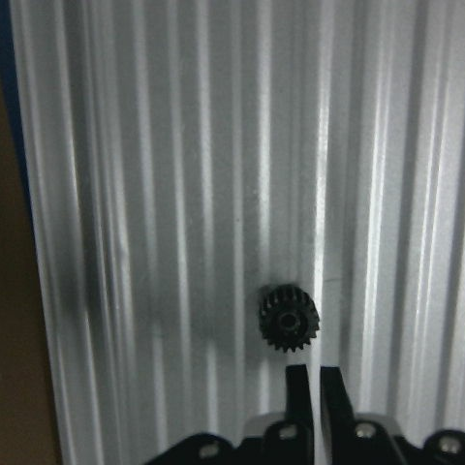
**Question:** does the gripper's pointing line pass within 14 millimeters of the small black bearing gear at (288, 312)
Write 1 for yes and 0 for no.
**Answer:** 0

